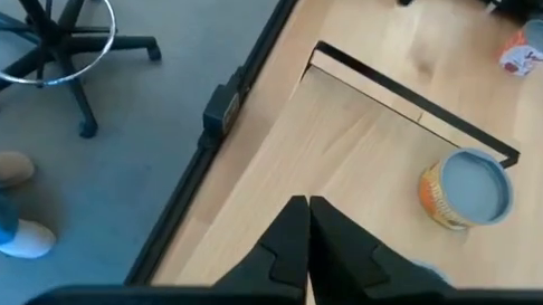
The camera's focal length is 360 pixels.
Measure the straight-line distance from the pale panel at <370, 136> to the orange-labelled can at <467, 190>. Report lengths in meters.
Around 0.091 meters.
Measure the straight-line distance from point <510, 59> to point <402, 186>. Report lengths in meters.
Around 0.408 meters.
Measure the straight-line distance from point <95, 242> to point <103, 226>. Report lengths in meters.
Around 0.052 meters.
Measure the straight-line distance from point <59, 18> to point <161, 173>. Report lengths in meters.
Around 0.646 meters.
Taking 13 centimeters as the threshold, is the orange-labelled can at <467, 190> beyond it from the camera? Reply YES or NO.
YES
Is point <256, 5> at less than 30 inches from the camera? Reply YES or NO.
NO
